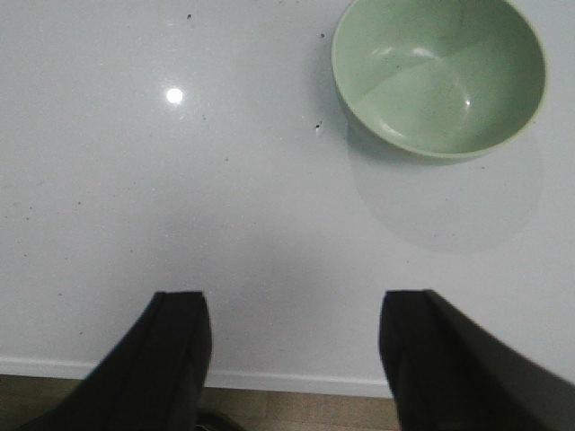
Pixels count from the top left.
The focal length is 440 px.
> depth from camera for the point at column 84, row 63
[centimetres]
The distance between the lens and the point at column 84, row 63 is 33.9 centimetres.
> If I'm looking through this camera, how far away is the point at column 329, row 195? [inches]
Along the camera's viewing axis, the point at column 329, row 195 is 12.2 inches out.
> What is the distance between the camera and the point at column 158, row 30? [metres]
From where the picture was taken, the point at column 158, row 30 is about 0.349 metres away.
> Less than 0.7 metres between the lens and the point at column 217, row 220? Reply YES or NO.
YES
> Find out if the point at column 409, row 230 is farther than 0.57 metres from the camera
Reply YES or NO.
NO
